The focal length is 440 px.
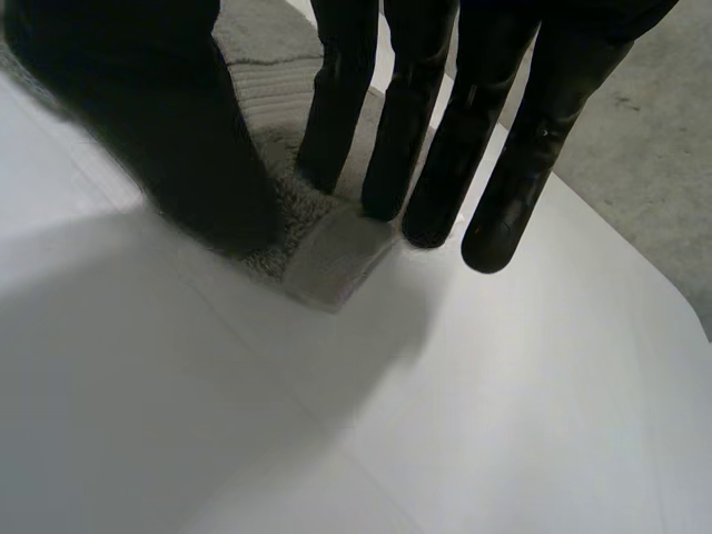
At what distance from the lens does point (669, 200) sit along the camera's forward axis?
0.514 m

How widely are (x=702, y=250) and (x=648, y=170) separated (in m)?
0.116

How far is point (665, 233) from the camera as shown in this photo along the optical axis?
0.528 metres

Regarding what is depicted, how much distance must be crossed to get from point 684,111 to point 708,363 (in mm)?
273

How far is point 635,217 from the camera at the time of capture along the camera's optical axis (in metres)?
0.537

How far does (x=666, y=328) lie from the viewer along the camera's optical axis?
1.323ft

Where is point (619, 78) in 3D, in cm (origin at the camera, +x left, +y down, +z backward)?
(-30.5, -21.1, -49.5)

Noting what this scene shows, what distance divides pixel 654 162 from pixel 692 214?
2.94 inches

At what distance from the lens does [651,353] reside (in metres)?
0.337

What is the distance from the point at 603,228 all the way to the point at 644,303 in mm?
131

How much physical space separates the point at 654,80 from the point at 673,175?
110mm

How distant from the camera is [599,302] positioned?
34.5 centimetres

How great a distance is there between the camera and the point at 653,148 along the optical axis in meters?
0.504

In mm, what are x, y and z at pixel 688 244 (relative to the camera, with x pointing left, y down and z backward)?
(-403, -23, -521)

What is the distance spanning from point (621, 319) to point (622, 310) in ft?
0.068

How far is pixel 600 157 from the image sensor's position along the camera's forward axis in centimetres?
53.2

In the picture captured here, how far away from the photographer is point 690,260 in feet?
1.726

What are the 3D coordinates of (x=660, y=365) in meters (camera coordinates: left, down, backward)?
(-0.234, 0.078, -0.330)
